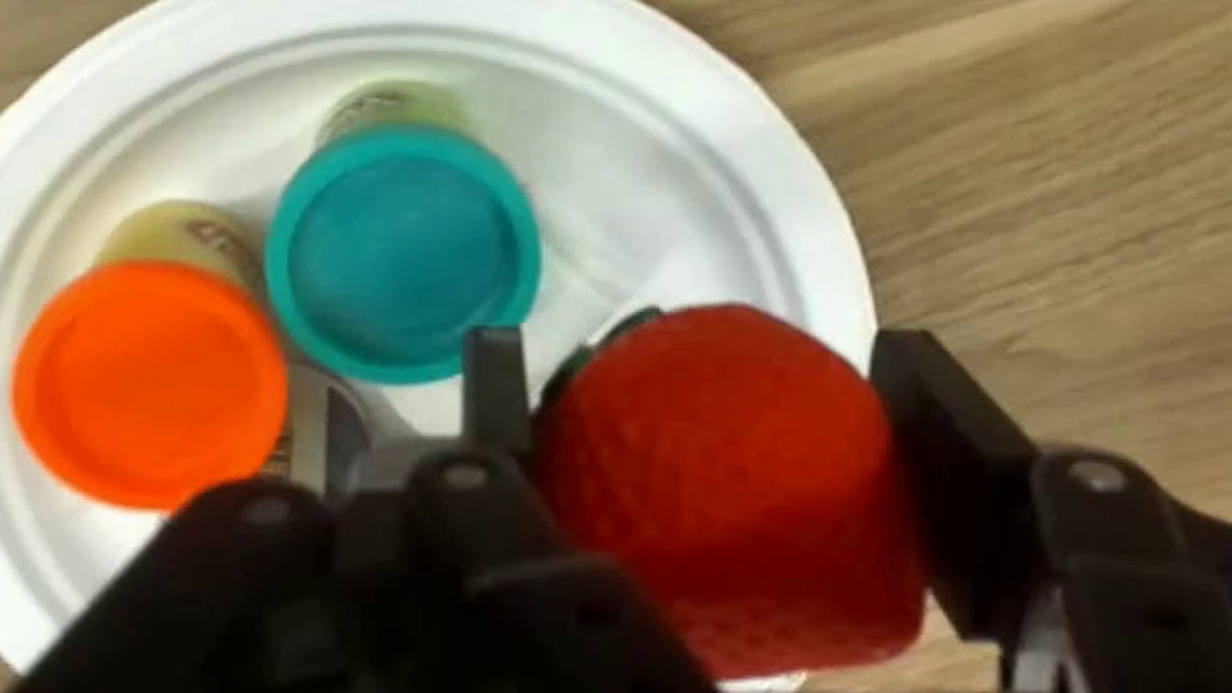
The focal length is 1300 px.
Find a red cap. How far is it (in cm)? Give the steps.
Pixel: (149, 376)
Edges: (13, 385), (286, 385)
Size in pixels = 286 - 13 = 273 px
Real size ≈ 5.0 cm
Depth = focal length * real size / size in pixels = 1300 * 5.0 / 273 = 23.8 cm
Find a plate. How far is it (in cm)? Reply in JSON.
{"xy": [693, 217], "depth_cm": 29.5}
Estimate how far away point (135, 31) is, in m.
0.258
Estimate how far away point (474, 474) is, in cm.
12.4
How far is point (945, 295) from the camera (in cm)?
31.2
